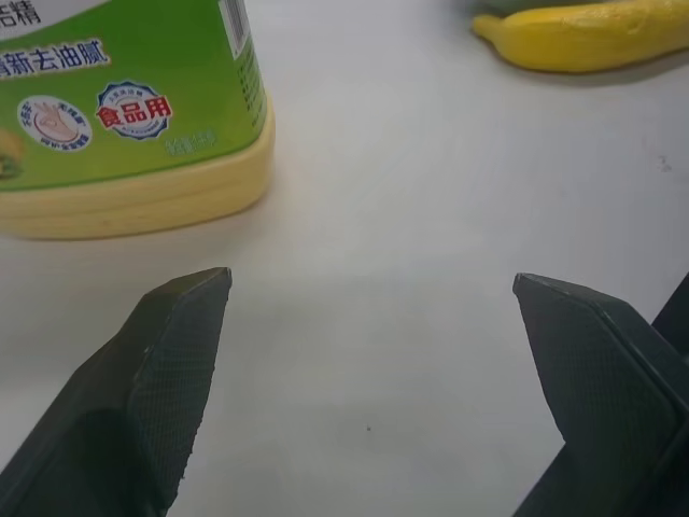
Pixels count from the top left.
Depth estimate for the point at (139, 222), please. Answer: 19.7cm
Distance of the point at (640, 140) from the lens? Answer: 21.4cm
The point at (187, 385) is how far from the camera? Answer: 7.3cm
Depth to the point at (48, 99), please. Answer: 15.2cm
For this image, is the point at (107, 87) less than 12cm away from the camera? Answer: nope
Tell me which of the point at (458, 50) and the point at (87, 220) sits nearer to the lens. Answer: the point at (87, 220)
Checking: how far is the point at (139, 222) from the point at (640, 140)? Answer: 25.0cm
